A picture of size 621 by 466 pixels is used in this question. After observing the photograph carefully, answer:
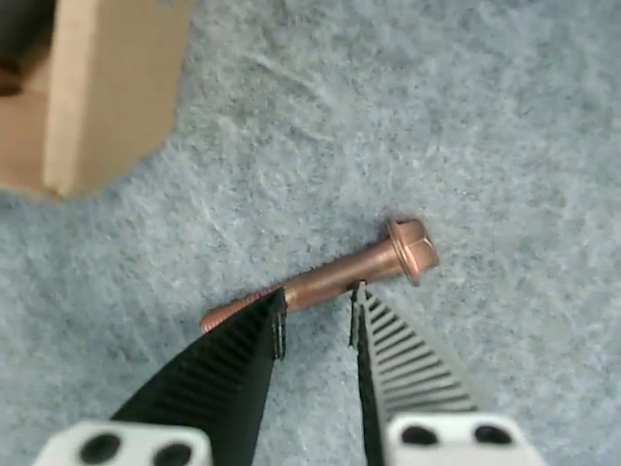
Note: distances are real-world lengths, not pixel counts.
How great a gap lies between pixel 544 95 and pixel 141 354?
14.7cm

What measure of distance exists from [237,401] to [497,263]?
0.292 feet

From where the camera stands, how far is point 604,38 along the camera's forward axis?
109 millimetres

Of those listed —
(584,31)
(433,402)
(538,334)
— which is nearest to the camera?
(433,402)

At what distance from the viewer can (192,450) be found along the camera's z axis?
7.2cm

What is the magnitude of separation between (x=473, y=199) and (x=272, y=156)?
0.06m

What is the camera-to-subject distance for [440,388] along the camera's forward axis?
0.09 m

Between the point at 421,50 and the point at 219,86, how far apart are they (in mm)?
53

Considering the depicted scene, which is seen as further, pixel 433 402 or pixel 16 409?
pixel 16 409

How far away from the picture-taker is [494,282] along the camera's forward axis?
0.14 meters

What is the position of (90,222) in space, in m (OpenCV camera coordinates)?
(-0.066, -0.003, 0.132)

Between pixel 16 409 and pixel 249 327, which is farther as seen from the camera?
pixel 16 409

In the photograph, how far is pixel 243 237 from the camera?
132 millimetres

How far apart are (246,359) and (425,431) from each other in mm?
42

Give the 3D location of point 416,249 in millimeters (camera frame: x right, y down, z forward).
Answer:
(31, 5, 125)

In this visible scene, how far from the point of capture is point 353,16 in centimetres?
10.8

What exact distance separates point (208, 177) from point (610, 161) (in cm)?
11.3

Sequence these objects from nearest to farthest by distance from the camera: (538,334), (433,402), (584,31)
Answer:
1. (433,402)
2. (584,31)
3. (538,334)

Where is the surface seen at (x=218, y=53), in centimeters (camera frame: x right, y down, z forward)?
(-2.3, -4.6, 11.2)

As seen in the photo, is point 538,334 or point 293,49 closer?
point 293,49

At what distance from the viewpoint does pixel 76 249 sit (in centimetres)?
13.5

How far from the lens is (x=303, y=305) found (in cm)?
13.8

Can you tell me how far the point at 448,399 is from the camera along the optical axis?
8.3 cm
